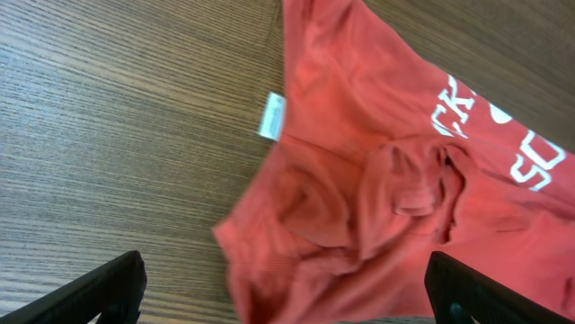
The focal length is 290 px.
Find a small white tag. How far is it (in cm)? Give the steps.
Pixel: (272, 118)
Opposite edges: (268, 138), (278, 94)
Apparent size = sqrt((278 - 268)^2 + (138 - 94)^2) = 45 px
True size: about 3.4 cm
Distance from the camera = focal length * true size / apparent size = 290 * 3.4 / 45 = 21.9 cm
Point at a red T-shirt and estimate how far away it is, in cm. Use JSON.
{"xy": [406, 172], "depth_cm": 24.3}
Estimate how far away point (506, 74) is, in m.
0.298
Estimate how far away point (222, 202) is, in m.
0.202
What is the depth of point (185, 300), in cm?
19.4
